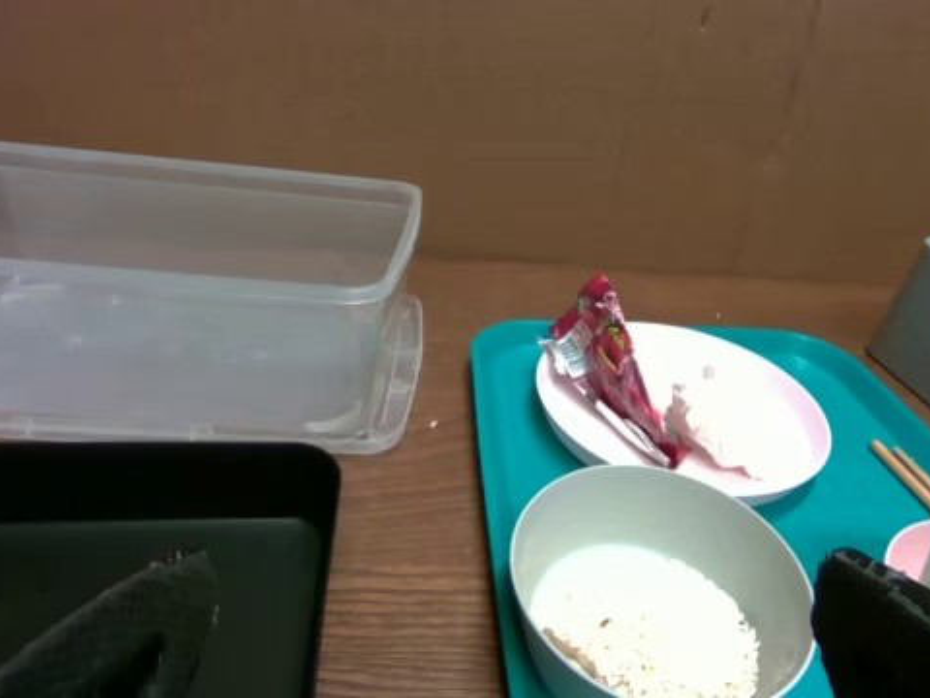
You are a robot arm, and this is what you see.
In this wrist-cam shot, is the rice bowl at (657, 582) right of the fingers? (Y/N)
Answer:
Y
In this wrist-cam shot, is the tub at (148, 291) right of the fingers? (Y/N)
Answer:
N
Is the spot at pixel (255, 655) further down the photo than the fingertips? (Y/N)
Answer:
Y.
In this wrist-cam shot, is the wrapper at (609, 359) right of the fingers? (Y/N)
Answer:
Y
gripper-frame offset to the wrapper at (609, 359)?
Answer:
In the gripper's frame, the offset from the fingertips to the wrapper at (609, 359) is 5.7 centimetres to the right, 10.6 centimetres down and 28.1 centimetres forward.
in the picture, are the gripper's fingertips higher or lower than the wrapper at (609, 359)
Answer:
The gripper's fingertips are lower in the picture.
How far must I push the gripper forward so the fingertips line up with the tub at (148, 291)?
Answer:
Something like 20.5 centimetres.
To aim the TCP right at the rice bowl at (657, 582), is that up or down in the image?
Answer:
Head down to aim at the rice bowl at (657, 582).
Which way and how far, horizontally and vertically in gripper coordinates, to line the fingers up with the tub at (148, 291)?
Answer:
The sideways and vertical offset from the gripper's axis to the tub at (148, 291) is 17.4 centimetres to the left and 3.2 centimetres down.
